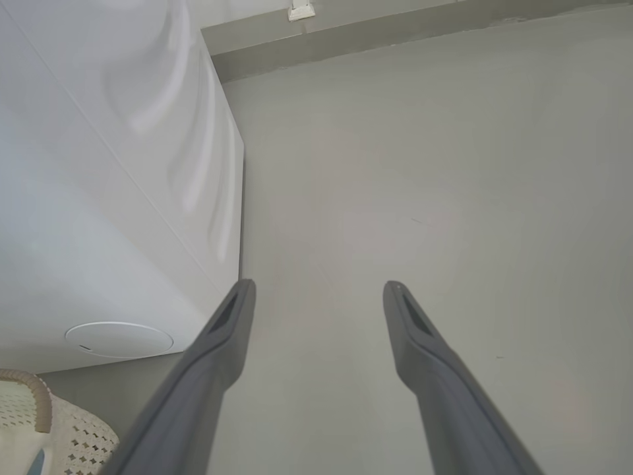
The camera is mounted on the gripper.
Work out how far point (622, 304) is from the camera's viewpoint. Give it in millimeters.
368 mm
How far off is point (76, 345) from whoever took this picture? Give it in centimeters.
34.9 cm
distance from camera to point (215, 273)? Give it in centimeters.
40.1 cm
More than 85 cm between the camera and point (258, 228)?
no
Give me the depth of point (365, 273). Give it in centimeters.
46.7 cm
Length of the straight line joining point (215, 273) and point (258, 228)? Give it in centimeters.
17.9 cm
